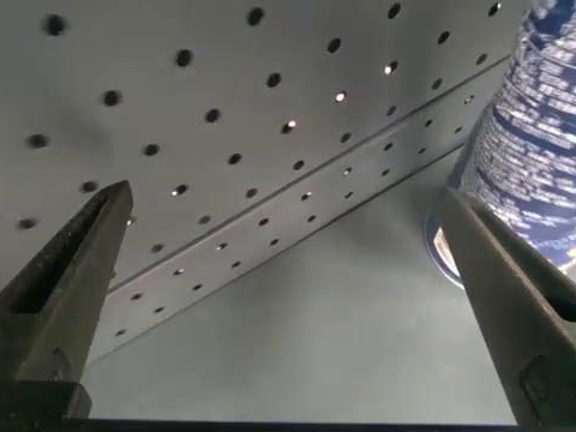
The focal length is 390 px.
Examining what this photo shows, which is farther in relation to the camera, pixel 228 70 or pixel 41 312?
pixel 228 70

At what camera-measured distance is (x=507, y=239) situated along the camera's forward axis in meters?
0.103

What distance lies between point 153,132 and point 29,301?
0.066 m

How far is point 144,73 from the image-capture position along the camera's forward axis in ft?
0.353

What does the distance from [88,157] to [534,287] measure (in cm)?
12.4

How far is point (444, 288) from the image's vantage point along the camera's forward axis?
0.210 metres

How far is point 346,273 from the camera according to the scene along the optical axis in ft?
0.712

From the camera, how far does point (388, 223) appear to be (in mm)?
226

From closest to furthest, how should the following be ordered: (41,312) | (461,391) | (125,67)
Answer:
(41,312) → (125,67) → (461,391)

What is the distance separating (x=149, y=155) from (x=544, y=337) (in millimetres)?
118

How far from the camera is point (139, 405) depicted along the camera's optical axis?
0.641 feet

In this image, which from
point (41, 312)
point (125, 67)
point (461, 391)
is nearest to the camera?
point (41, 312)

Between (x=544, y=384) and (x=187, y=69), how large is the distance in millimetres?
116

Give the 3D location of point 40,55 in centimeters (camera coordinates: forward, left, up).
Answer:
(9.0, 6.0, 3.9)

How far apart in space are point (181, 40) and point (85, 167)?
5.0cm

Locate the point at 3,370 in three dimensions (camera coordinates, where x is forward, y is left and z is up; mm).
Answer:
(61, 48, -26)

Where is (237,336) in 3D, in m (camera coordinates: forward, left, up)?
(0.208, 0.028, -0.065)

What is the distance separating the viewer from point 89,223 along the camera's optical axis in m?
0.098

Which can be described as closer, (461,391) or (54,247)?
(54,247)

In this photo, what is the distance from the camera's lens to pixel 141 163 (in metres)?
0.130

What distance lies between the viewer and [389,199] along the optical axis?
0.231 meters

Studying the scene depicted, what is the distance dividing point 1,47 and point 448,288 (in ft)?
0.684

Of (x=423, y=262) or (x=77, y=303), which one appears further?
(x=423, y=262)
